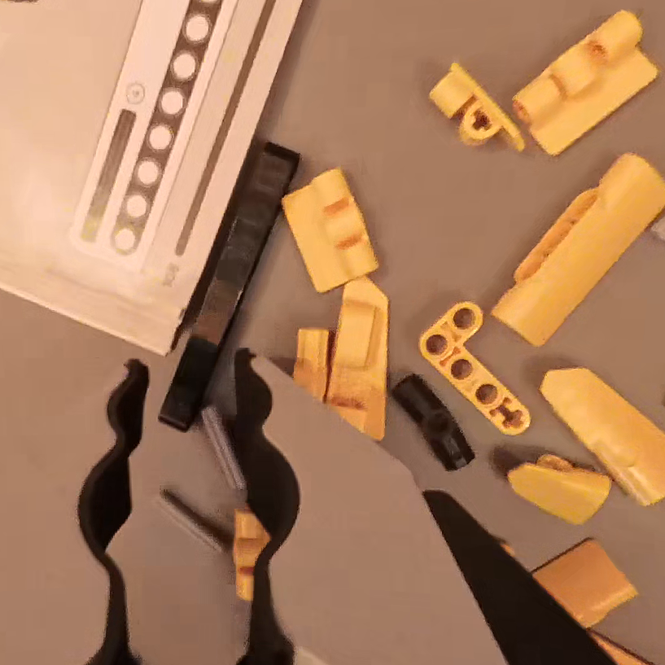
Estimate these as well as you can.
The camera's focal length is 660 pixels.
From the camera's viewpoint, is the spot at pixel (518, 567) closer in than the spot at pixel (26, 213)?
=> yep
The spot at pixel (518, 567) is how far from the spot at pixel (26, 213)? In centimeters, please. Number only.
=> 13.7
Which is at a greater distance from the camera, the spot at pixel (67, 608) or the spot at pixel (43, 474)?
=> spot at pixel (43, 474)
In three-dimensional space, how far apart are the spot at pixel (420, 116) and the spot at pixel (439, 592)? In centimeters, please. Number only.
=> 11.2
